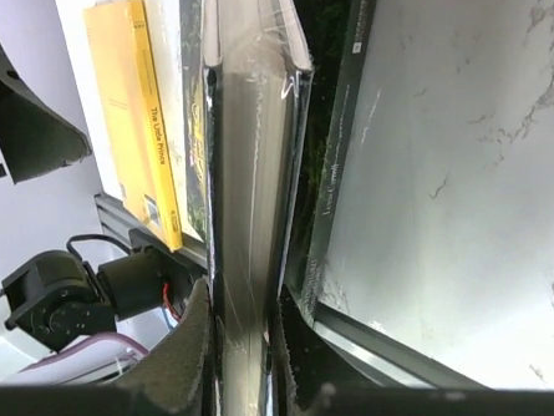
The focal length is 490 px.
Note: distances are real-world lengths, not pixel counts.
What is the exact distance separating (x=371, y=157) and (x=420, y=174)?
1.05 inches

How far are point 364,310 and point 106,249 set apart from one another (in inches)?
24.95

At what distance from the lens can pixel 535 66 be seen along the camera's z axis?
14.4 cm

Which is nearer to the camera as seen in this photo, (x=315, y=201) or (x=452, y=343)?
(x=452, y=343)

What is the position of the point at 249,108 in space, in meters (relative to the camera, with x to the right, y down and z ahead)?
(-0.004, -0.015, 0.075)

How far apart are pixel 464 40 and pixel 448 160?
0.134 feet

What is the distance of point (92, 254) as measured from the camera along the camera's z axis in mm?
782

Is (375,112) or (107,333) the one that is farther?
(107,333)

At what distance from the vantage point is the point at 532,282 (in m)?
0.163

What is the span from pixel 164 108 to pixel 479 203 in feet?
0.962

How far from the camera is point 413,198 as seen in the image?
0.198 metres

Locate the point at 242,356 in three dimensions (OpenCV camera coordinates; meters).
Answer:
(-0.008, 0.035, 0.114)

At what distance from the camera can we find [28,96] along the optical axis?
11.15 inches

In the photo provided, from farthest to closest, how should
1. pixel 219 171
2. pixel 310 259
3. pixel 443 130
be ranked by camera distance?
pixel 310 259
pixel 443 130
pixel 219 171

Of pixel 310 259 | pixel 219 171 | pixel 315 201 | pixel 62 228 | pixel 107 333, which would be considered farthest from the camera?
pixel 62 228

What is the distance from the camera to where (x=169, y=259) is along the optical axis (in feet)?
1.555

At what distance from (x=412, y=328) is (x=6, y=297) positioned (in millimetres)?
387

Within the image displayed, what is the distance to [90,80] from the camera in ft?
1.922

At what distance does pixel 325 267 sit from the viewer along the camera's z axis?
0.868ft

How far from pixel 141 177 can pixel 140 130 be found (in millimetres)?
54

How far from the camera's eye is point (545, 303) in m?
0.161

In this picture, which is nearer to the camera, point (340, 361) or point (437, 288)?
point (340, 361)

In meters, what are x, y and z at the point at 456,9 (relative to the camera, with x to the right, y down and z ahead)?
(0.057, -0.064, 0.160)
